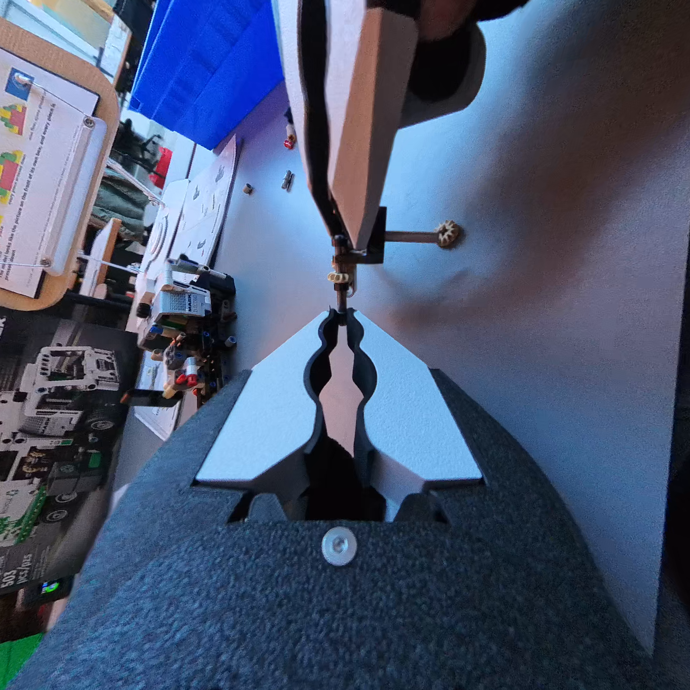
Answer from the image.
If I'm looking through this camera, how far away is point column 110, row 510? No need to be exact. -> 44 cm
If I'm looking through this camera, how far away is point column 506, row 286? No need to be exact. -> 12 cm
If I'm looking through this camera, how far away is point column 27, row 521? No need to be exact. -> 38 cm
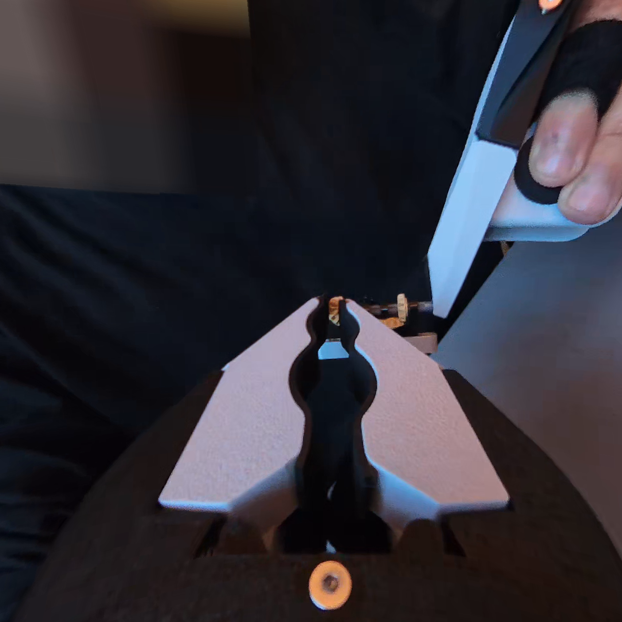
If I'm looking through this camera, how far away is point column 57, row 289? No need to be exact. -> 29 cm
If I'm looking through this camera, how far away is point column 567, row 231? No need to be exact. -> 15 cm
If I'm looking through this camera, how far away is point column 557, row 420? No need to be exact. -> 15 cm
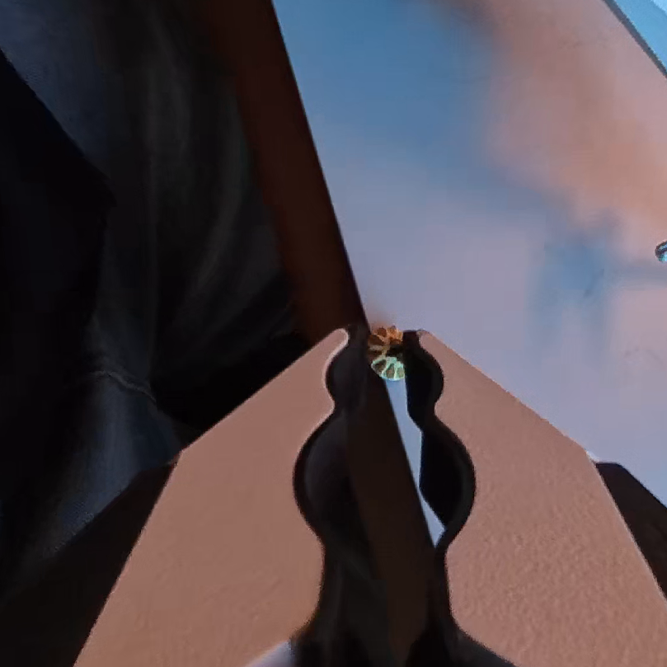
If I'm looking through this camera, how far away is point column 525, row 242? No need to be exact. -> 19 cm
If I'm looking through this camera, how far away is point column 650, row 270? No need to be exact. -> 20 cm
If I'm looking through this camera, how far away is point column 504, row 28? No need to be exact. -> 21 cm
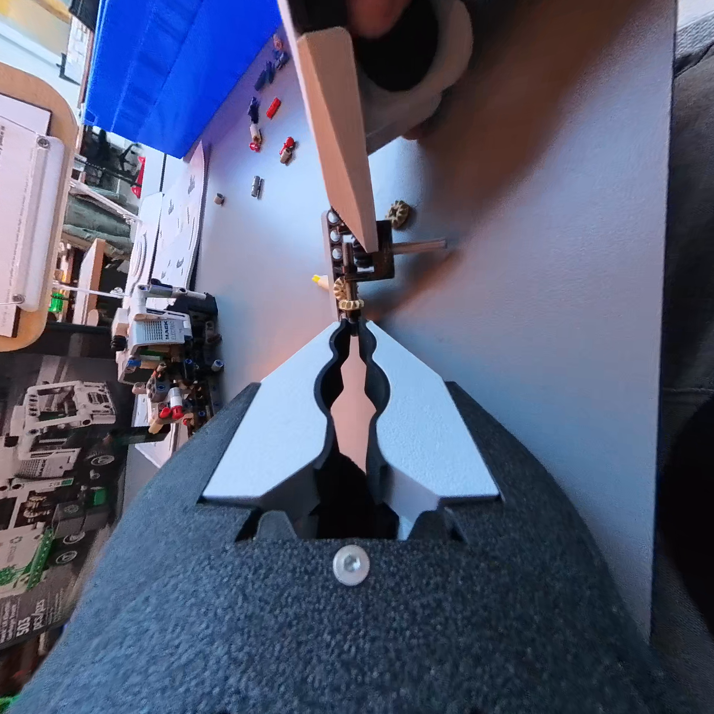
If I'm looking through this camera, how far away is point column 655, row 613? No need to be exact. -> 8 cm
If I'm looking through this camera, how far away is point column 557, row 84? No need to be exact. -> 10 cm
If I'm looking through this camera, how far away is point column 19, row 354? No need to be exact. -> 40 cm
